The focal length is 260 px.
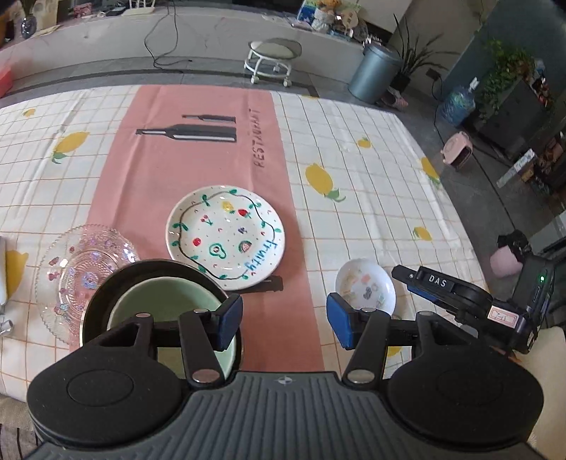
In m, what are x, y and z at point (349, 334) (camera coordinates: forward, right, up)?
(0.104, 0.028, -0.042)

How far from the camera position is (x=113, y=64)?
3.544ft

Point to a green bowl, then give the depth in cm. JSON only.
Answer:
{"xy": [155, 300], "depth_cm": 18.2}

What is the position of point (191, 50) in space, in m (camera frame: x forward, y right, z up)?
(1.229, -0.555, 1.116)

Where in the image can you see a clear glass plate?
(78, 265)

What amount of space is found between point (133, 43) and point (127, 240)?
1574mm

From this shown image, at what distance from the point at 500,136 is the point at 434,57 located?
1.303m

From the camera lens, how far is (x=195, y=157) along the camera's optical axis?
37.1 cm

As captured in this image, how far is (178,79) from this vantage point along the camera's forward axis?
3.696 feet

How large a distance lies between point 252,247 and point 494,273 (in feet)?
4.699

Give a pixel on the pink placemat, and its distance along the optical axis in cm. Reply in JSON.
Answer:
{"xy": [197, 156], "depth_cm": 37.2}

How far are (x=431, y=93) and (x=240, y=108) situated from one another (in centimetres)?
237.4

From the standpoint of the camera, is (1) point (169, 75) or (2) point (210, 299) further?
(1) point (169, 75)

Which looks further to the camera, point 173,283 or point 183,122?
point 183,122

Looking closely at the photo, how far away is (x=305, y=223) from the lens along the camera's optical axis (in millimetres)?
368

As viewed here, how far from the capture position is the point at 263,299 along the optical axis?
296 millimetres

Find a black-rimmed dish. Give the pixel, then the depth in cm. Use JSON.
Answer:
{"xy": [106, 300], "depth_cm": 16.4}

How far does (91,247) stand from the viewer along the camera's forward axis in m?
0.258

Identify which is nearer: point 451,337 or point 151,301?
point 451,337

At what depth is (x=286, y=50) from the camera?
1.146 meters

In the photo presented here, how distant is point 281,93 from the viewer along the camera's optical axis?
1.761ft

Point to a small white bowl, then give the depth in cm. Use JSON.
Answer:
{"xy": [366, 288], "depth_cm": 34.0}
